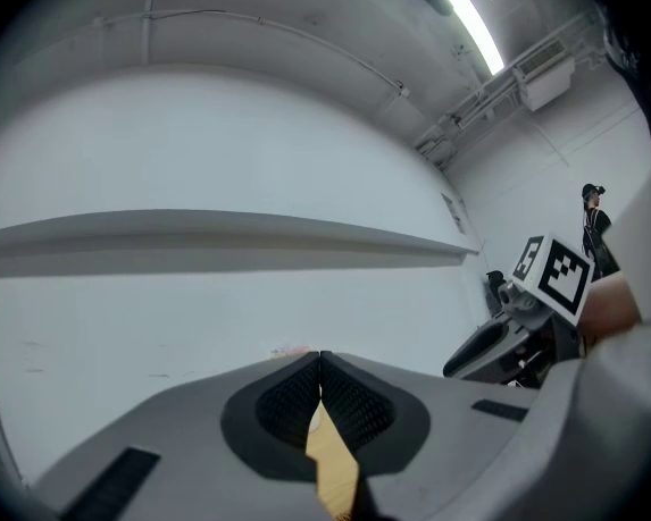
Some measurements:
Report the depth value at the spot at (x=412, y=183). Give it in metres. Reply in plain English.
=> That's 1.475 m.
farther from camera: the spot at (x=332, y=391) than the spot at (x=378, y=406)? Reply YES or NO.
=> YES
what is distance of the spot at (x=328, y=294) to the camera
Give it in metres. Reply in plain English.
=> Somewhere near 0.774 m.
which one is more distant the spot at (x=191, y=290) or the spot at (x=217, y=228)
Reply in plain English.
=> The spot at (x=217, y=228) is further.
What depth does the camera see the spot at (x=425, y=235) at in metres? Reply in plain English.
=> Roughly 1.168 m from the viewpoint.
